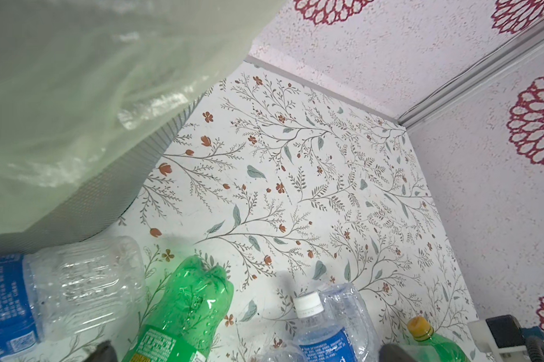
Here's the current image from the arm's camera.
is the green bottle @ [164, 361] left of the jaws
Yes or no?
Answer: Yes.
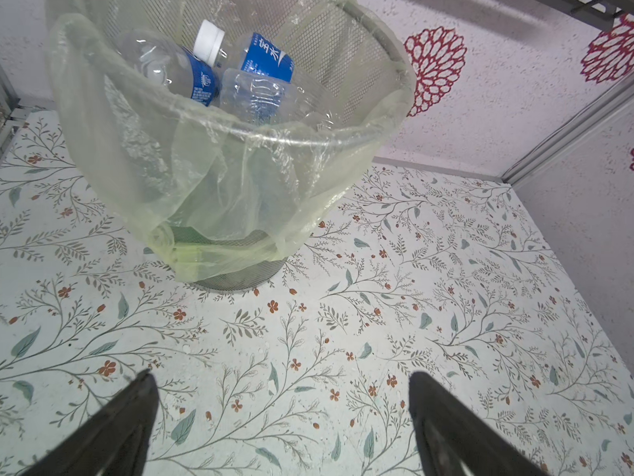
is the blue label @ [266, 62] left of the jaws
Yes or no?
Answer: Yes.
